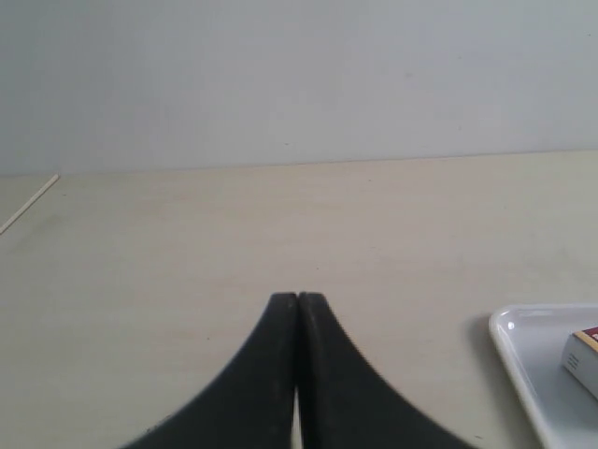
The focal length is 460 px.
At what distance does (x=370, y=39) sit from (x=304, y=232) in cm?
28.1

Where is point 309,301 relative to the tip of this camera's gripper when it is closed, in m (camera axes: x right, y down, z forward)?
(0.001, -0.009, -0.010)

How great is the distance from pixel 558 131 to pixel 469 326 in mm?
433

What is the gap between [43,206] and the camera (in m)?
0.653

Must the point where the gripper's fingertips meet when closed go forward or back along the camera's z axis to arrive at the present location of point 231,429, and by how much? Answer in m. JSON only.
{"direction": "back", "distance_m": 0.058}

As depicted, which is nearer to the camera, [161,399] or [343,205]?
[161,399]

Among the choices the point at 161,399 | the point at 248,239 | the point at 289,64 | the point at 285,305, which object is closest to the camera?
the point at 285,305

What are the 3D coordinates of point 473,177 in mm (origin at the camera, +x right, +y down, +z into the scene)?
(242, -36, 636)

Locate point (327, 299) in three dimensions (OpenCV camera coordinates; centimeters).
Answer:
(2.9, 9.1, 43.5)

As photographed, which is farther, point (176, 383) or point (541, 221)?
point (541, 221)

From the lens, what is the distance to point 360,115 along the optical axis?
26.71 inches

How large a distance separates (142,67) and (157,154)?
13.5 centimetres

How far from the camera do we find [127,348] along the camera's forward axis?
0.400 meters

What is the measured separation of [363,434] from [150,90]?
2.195ft

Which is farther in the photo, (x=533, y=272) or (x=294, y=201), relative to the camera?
(x=294, y=201)

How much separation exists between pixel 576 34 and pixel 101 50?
637mm

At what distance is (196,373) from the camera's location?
0.370m

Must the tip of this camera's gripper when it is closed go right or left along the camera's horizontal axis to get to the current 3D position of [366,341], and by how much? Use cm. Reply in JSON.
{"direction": "right", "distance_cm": 5.7}

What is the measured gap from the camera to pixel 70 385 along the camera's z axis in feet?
1.213

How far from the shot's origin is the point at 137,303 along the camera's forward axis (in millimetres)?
452

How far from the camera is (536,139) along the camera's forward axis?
2.277 ft

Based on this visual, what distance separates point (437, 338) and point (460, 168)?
342 mm

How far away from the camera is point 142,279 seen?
486 millimetres

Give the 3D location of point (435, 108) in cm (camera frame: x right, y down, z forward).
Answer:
(20.1, -13.9, 67.1)

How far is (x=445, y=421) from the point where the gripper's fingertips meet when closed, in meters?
0.252

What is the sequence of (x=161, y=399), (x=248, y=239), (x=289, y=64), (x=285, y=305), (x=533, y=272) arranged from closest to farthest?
(x=285, y=305) → (x=161, y=399) → (x=533, y=272) → (x=248, y=239) → (x=289, y=64)

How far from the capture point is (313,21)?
23.98 inches
